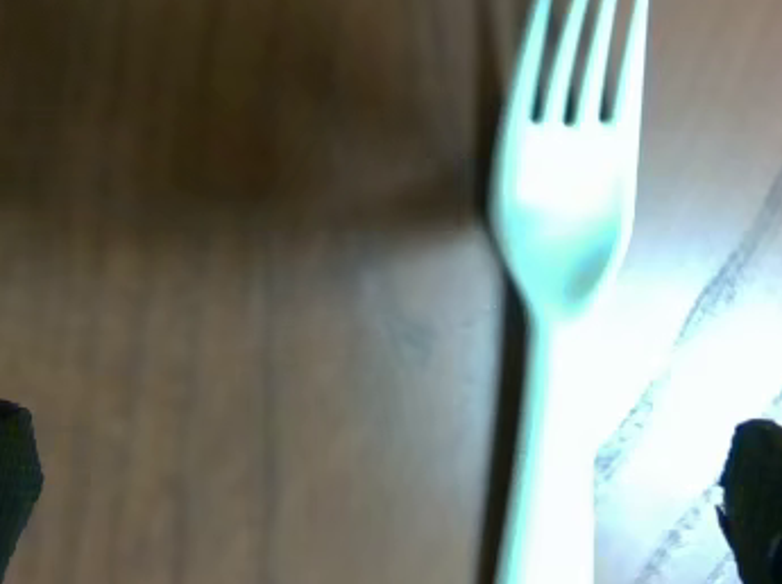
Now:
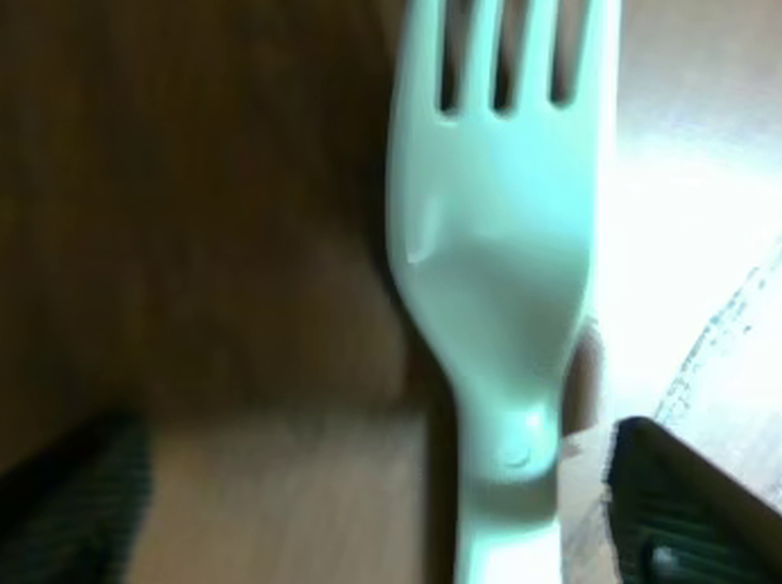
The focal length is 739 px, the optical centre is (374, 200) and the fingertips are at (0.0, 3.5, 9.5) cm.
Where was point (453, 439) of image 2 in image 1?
[522, 344]
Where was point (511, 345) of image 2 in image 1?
[562, 283]
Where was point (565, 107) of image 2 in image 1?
[609, 123]
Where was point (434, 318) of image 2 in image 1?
[515, 251]
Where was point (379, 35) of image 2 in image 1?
[497, 78]
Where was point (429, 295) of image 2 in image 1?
[514, 234]
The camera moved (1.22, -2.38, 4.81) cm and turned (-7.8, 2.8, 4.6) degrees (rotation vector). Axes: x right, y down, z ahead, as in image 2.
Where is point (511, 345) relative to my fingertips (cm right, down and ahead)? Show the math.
Match in image 1: (562, 283)
Lens distortion: small
With the camera's turn undone = (562, 283) rotated by (7.8, -2.8, -4.6) degrees = (525, 168)
Shift in y = 168 − 345 = -177 px
Pixels from centre = 168 − 200 = -32 px
Depth = (focal length × move down − pixels from centre × move ahead) / shift = (739 × (-2.38) − (-32) × 4.81) / (-177) = (-1758.82 − (-153.92)) / (-177) = -1604.9 / (-177) = 9.1 cm
Right of the camera = (x − centre x) × depth / focal length = (511 − 374) × 9.1 / 739 = 1.7 cm
Down from the camera = (y − centre y) × depth / focal length = (345 − 200) × 9.1 / 739 = 1.8 cm
From the fingertips = (right, down, depth) − fingertips = (1.7, 1.8, 9.1) − (0.0, 3.5, 9.5) = (1.7, -1.7, -0.4) cm
Between the fingers? maybe
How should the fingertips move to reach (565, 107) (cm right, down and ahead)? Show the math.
Match in image 1: (609, 123)
Lens distortion: small
With the camera's turn undone = (609, 123) rotated by (7.8, -2.8, -4.6) degrees = (564, 4)
Shift in y = 4 − 107 = -103 px
Pixels from centre = 4 − 200 = -196 px
Depth = (focal length × move down − pixels from centre × move ahead) / shift = (739 × (-2.38) − (-196) × 4.81) / (-103) = (-1758.82 − (-942.76)) / (-103) = -816.06 / (-103) = 7.9 cm
Right of the camera = (x − centre x) × depth / focal length = (565 − 374) × 7.9 / 739 = 2.0 cm
Down from the camera = (y − centre y) × depth / focal length = (107 − 200) × 7.9 / 739 = -1.0 cm
From the fingertips = (right, down, depth) − fingertips = (2.0, -1.0, 7.9) − (0.0, 3.5, 9.5) = (2.0, -4.5, -1.6) cm
Between the fingers? no
